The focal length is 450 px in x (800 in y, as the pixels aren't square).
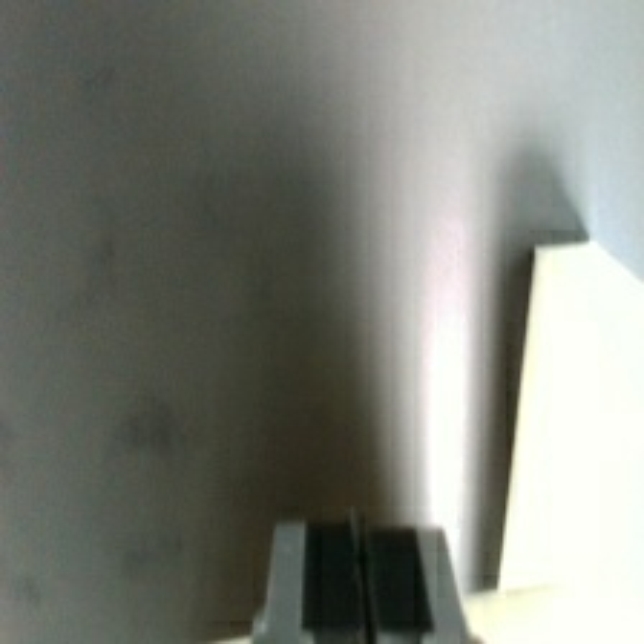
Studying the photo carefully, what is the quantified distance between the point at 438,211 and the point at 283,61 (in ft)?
0.175

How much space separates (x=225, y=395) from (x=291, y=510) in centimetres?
3.4

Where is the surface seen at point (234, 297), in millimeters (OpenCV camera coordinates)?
(-28, -3, 137)

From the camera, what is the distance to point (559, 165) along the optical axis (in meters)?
0.142

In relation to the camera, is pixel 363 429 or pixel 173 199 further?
pixel 363 429

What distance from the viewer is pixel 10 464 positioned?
0.139m

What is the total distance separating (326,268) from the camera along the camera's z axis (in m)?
0.139

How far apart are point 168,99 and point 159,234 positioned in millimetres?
22

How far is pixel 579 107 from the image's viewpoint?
0.455 ft

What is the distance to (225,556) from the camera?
0.520 feet

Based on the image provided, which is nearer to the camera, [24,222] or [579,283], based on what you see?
[24,222]

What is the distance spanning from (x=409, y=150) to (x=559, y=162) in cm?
4.9

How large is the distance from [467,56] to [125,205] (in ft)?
0.324

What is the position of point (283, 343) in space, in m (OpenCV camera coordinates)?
(-0.014, 0.005, 0.143)

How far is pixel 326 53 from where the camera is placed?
0.124 m

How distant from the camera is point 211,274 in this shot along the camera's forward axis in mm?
134

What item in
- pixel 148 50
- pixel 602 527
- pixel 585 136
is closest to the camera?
pixel 148 50

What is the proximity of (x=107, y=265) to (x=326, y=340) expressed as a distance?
0.065 metres

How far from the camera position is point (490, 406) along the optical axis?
16.0cm

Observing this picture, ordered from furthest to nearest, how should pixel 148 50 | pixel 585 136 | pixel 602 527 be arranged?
pixel 602 527, pixel 585 136, pixel 148 50

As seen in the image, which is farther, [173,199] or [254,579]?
[254,579]

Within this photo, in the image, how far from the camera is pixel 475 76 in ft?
0.432

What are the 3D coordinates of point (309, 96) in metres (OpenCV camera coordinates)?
(-0.005, -0.034, 0.126)
